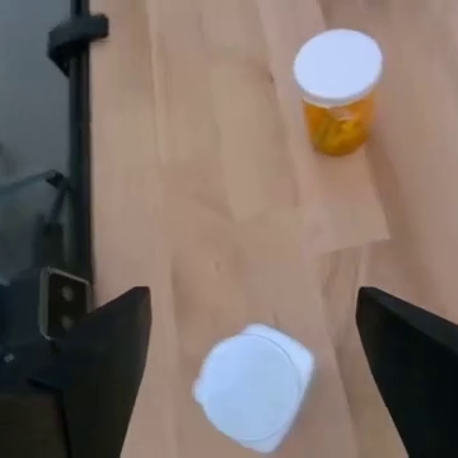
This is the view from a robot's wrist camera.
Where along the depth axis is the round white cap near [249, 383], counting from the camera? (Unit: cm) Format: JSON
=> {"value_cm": 15.7}
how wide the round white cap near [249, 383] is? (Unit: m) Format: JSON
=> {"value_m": 0.038}
